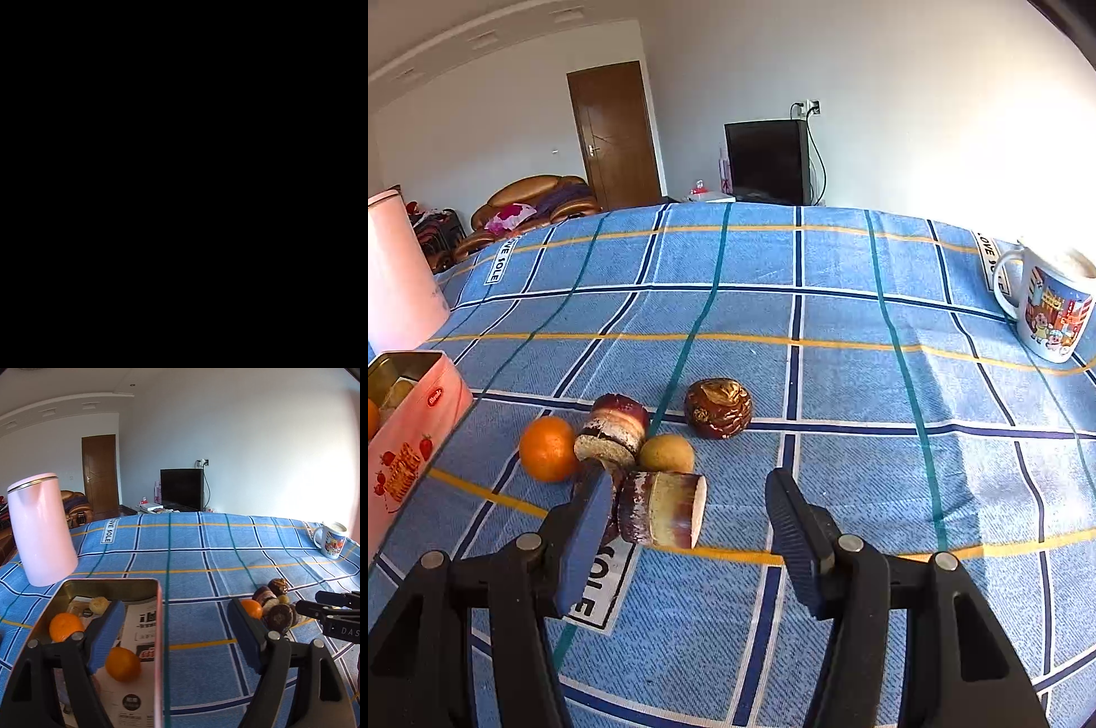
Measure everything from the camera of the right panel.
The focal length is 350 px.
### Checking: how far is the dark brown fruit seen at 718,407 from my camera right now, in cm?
18

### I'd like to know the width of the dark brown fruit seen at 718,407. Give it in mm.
37

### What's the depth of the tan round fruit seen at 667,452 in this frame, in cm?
16

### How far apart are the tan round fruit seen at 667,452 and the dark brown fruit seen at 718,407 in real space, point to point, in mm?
38

